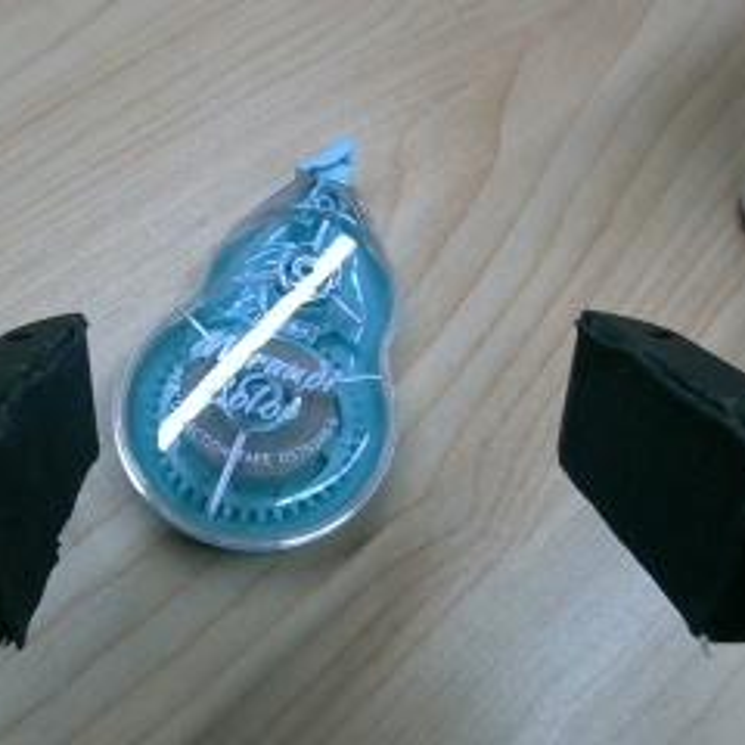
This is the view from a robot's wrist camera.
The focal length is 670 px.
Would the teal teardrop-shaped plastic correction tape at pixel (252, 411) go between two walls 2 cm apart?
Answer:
No
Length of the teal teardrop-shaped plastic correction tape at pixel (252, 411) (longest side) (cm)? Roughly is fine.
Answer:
7 cm
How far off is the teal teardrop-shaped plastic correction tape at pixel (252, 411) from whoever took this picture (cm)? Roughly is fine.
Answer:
12 cm
